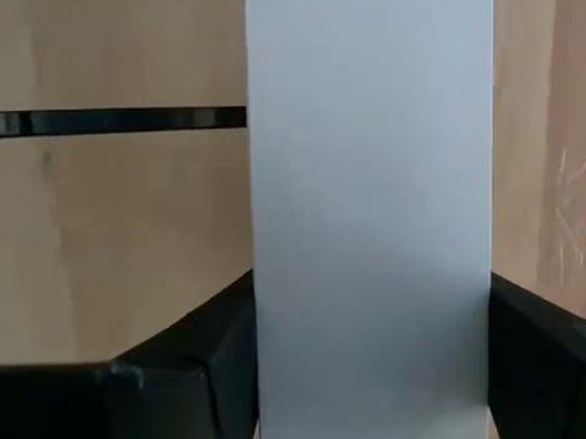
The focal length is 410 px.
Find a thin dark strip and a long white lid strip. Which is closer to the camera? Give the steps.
Thin dark strip: pixel (0, 124), depth: about 13.3 cm
Long white lid strip: pixel (371, 53), depth: about 7.8 cm
Depths: 7.8 < 13.3
Closer to the camera: long white lid strip
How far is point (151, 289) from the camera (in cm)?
14.1
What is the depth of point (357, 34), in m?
0.078
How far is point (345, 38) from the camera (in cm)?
7.8
